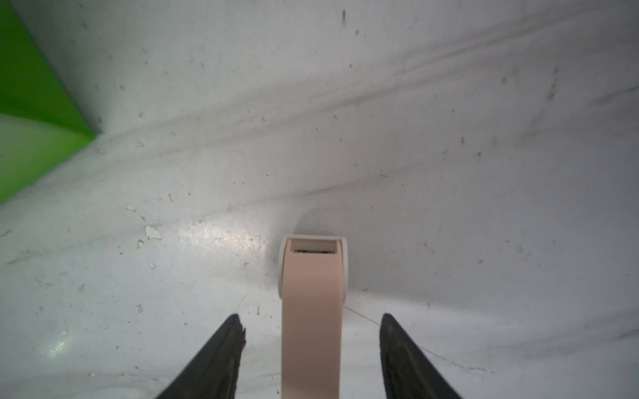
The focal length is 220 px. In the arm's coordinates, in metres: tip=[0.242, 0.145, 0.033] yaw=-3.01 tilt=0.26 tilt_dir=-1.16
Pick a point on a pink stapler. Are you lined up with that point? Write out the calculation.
Pink stapler: pixel (313, 273)
Where the gripper would land: (311, 326)
Error right in the image ≈ 0.000 m
Error up in the image ≈ 0.023 m
Image right, in the arm's axes = (cos(yaw), sin(yaw)) = (cos(-3.01), sin(-3.01)) = (-0.991, -0.131)
Image up, in the arm's axes = (-sin(yaw), cos(yaw)) = (0.131, -0.991)
Move = error right × image right + error up × image up = 0.000 × (-0.991, -0.131) + 0.023 × (0.131, -0.991) = (0.003, -0.023) m
Target = tip + move = (0.242, 0.145) + (0.003, -0.023) = (0.245, 0.122) m
Distance to move = √(0.003² + (-0.023)²) = 0.023 m
Lined up (within 0.02 m)? 0.023 ≥ 0.02, so no
